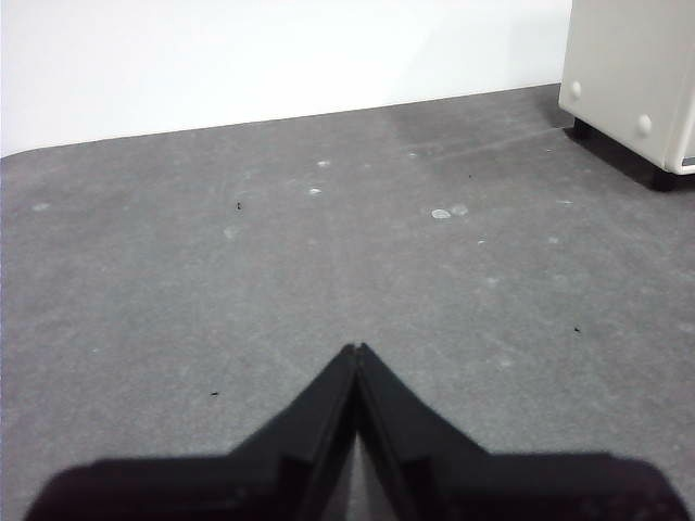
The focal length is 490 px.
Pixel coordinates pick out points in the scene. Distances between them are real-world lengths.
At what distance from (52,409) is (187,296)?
11.1 centimetres

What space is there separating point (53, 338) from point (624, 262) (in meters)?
0.401

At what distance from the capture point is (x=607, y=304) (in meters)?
0.318

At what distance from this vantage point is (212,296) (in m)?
0.359

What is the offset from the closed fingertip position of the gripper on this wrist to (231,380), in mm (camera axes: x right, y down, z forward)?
(-73, 40, 166)

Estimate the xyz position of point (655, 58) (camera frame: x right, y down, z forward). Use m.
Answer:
(0.245, -0.167, 0.405)

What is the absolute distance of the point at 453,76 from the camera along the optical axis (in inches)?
28.22

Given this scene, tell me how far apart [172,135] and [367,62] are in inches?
11.29

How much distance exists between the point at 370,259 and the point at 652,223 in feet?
0.745

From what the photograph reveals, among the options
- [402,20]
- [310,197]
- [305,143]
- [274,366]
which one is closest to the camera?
[274,366]

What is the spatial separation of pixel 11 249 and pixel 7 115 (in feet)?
1.002

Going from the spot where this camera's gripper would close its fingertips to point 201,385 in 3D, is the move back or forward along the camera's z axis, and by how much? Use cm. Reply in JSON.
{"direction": "forward", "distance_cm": 16.5}

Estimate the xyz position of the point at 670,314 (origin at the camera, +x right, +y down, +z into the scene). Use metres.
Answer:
(0.195, 0.033, 0.307)

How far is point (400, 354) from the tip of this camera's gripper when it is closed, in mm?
177

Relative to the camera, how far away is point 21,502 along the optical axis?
23.4cm

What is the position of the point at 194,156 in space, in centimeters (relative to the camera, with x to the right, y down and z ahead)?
(-19.6, -12.7, 60.2)

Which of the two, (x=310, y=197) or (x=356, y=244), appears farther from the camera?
(x=310, y=197)

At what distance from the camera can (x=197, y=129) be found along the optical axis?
0.687 m

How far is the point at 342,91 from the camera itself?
27.60 inches

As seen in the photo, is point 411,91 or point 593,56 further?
point 411,91

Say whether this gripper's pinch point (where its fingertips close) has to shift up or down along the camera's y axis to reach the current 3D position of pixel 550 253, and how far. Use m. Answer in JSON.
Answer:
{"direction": "up", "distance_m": 0.035}

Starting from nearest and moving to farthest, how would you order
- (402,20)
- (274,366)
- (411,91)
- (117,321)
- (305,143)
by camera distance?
(274,366) < (117,321) < (305,143) < (402,20) < (411,91)

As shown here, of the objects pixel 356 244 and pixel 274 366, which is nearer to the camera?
pixel 274 366

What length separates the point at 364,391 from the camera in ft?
0.340

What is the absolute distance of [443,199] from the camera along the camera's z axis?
460mm

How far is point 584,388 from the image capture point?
0.264 metres

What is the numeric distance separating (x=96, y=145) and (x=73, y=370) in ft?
1.483
